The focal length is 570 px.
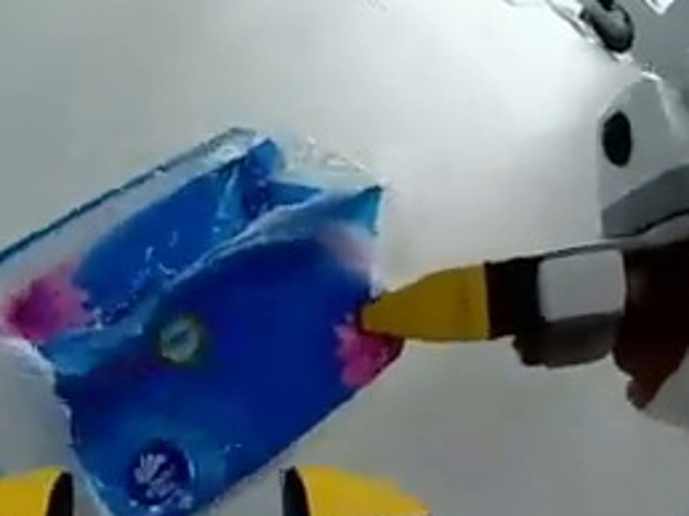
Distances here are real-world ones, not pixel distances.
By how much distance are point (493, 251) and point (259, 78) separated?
19.0 cm

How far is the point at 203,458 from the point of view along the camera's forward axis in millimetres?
167

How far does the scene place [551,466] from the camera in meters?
0.29

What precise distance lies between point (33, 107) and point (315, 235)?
0.16m

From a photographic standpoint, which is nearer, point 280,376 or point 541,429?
point 280,376

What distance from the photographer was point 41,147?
22.3 cm

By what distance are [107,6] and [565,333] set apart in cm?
31.3

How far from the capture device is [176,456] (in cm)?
16.2

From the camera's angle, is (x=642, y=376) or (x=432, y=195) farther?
(x=432, y=195)

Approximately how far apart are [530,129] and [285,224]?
43.5 centimetres

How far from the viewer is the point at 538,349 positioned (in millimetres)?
193

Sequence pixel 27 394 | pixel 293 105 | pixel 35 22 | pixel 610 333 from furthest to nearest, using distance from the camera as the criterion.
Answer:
pixel 293 105
pixel 35 22
pixel 610 333
pixel 27 394

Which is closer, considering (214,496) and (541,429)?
(214,496)

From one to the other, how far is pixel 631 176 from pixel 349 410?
15.5 cm

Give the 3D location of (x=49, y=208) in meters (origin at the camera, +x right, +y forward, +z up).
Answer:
(-0.121, 0.209, 0.020)

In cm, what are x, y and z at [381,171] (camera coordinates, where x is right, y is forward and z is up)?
(2.4, 35.2, 5.3)

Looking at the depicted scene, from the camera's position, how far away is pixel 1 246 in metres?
0.19

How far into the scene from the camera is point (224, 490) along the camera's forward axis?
172mm

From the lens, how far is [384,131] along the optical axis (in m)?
0.38

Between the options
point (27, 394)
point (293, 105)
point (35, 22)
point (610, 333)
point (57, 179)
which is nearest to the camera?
point (27, 394)

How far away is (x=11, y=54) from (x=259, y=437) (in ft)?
0.76

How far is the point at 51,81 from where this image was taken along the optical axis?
0.814ft

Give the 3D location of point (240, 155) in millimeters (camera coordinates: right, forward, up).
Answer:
(-37, 199, 37)
